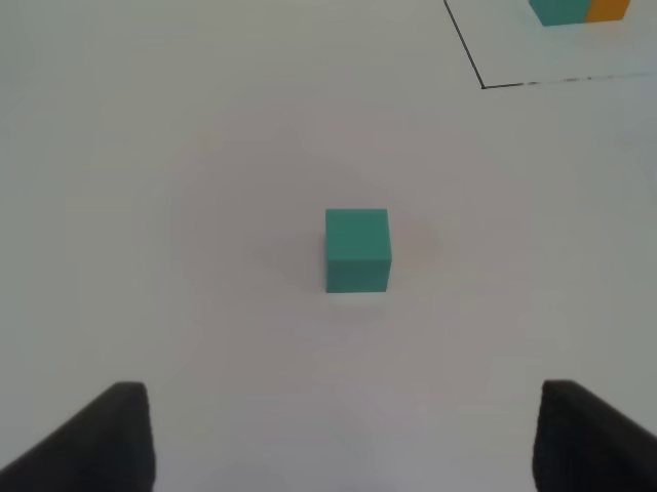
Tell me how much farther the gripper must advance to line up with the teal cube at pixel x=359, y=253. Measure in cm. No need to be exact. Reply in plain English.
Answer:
23 centimetres along the approach axis.
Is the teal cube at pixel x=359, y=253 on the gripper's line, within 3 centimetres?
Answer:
no
